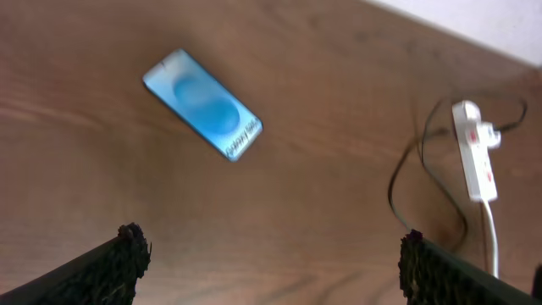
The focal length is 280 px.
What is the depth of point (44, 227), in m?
0.28
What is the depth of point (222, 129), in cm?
37.1
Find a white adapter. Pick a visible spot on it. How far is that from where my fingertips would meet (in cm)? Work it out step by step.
Where the fingertips would meet: at (269, 250), depth ≈ 9.5 cm
White adapter: at (478, 138), depth ≈ 53.3 cm
Ahead = object depth - fingertip depth = 53.3 - 9.5 = 43.8 cm
Right of the fingertips ≈ 40.4 cm
Down from the fingertips ≈ -6.1 cm
Total distance = √(ahead² + right² + down²) = √(43.8² + 40.4² + (-6.1)²) = 59.9 cm
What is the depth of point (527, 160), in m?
0.69
